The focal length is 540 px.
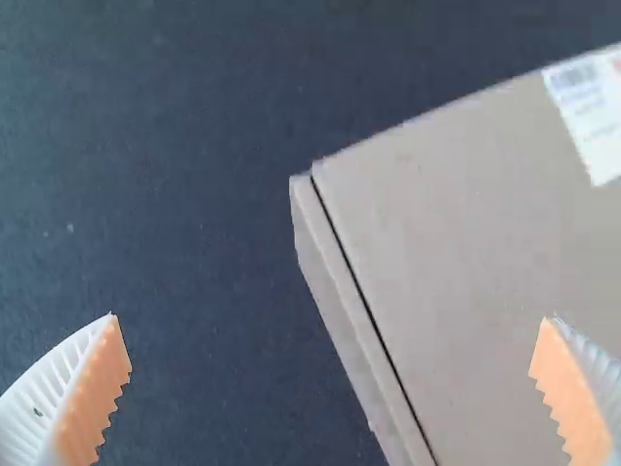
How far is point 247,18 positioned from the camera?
324 mm

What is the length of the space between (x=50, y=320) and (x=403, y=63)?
0.851 feet

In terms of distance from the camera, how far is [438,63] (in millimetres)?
314

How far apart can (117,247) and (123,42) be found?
0.473 ft

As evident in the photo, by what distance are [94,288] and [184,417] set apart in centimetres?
8.6

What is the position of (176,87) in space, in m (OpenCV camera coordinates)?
(-0.083, -0.089, 0.309)

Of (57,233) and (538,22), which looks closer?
(57,233)

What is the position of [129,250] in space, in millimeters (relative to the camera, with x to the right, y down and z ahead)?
(-99, 9, 280)

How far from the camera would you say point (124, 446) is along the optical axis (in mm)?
247

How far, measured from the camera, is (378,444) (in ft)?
0.814

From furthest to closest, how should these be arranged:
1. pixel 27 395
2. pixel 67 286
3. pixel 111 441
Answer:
pixel 67 286, pixel 111 441, pixel 27 395

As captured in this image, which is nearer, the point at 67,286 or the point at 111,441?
the point at 111,441

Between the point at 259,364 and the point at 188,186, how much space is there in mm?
104

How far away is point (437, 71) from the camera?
12.29 inches

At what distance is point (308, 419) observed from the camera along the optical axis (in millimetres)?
254

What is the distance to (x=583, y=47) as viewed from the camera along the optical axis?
32.8 centimetres

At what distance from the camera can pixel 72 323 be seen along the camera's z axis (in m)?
0.267

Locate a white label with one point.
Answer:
(593,106)
